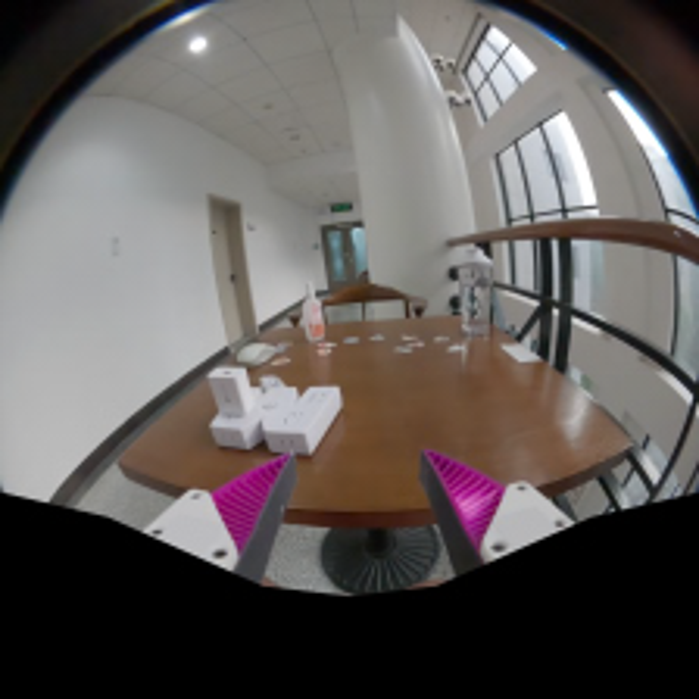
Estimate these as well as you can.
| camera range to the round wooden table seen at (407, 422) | 31.3 cm |
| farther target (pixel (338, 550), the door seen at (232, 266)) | the door seen at (232, 266) |
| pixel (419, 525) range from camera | 19.1 cm |
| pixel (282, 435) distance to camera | 26.6 cm |
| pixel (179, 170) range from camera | 203.0 cm |
